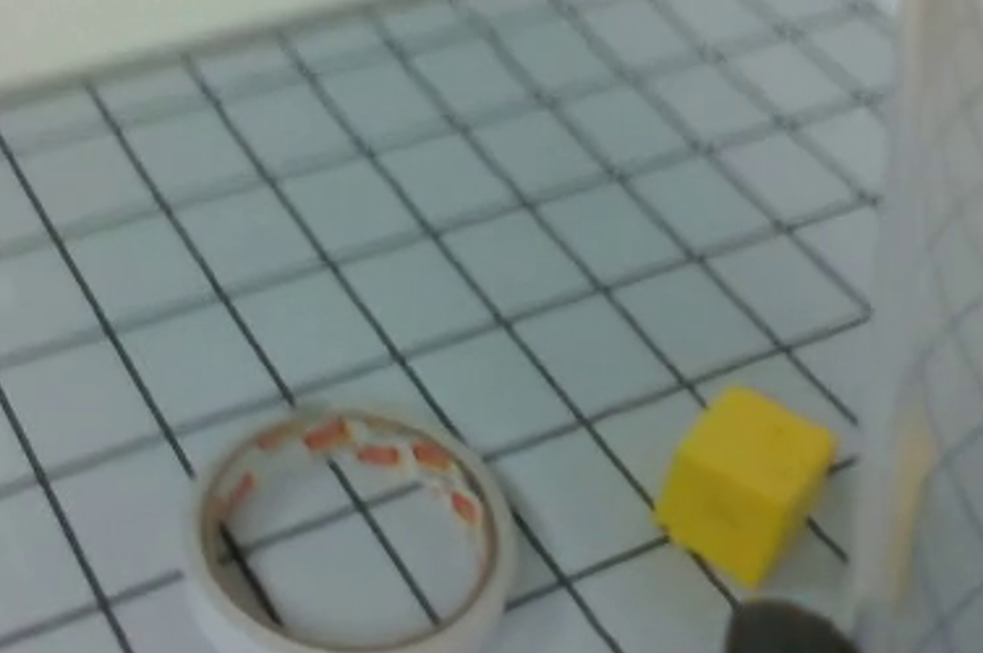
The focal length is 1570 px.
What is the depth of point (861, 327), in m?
0.52
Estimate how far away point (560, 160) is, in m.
0.57
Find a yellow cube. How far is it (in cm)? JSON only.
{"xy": [749, 468], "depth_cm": 43.5}
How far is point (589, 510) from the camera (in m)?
0.46
